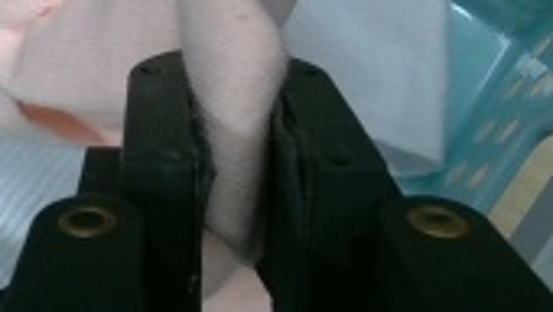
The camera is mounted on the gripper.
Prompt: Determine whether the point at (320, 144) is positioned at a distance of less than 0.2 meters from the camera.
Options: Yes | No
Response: Yes

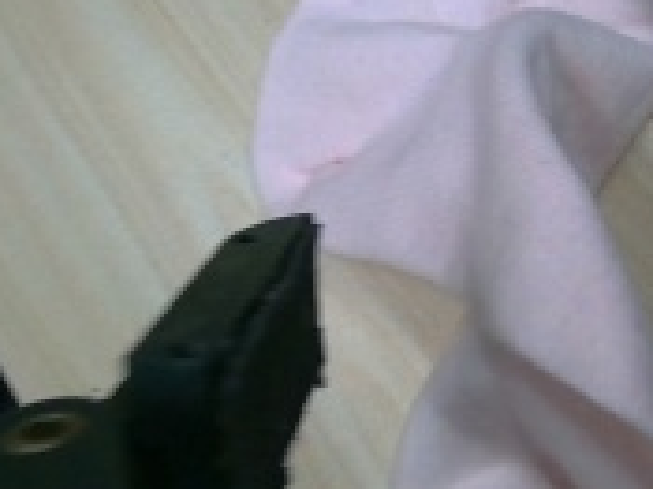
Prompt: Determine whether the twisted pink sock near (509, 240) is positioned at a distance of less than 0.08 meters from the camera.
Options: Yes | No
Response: No

